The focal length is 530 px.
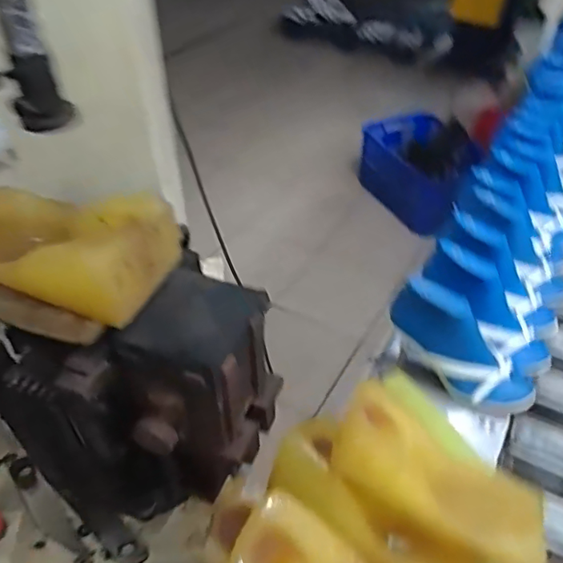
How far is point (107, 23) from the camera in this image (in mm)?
676

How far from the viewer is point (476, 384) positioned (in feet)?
2.833

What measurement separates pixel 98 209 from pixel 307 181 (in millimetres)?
2165

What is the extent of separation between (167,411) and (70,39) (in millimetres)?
447

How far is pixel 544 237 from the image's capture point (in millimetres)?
1137

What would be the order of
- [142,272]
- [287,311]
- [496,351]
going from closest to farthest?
[142,272] < [496,351] < [287,311]

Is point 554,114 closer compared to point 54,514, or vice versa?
point 54,514

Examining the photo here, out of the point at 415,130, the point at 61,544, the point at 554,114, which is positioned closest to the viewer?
the point at 61,544

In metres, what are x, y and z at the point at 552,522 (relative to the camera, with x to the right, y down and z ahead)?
(0.408, 0.363, 0.740)

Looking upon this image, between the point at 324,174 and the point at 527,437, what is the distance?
2080 mm

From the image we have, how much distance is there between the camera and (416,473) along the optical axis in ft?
2.083

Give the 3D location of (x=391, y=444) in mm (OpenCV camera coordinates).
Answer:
(141, 208, 652)

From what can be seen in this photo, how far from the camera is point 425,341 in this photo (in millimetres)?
889

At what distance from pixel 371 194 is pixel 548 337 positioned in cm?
175.9

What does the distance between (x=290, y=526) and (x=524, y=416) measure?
1.554ft

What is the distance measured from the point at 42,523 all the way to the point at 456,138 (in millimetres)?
2238

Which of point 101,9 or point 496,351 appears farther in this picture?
point 496,351

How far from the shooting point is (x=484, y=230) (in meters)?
0.996

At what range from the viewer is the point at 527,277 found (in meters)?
1.012

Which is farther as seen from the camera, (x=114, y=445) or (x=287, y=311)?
(x=287, y=311)

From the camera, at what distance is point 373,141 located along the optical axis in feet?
8.648

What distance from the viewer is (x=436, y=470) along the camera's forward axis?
66.0 cm

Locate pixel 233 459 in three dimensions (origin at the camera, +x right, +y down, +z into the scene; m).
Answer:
(-0.057, 0.219, 0.641)
